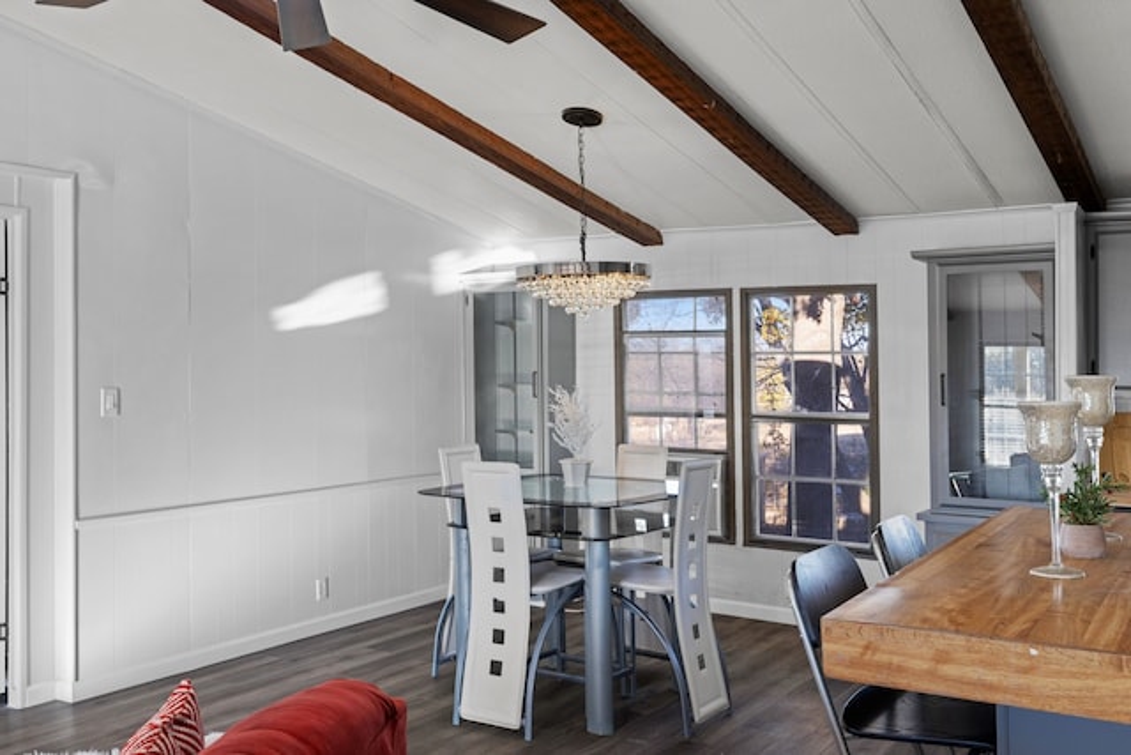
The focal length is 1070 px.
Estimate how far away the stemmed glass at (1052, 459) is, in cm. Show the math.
Edges: (1049, 399), (1052, 579)
Physical size ≈ 39.7 cm
Apparent size = sqrt((1052 - 1049)^2 + (579 - 399)^2) = 180 px
Distance = focal length * physical size / apparent size = 1070 * 39.7 / 180 = 236.0 cm
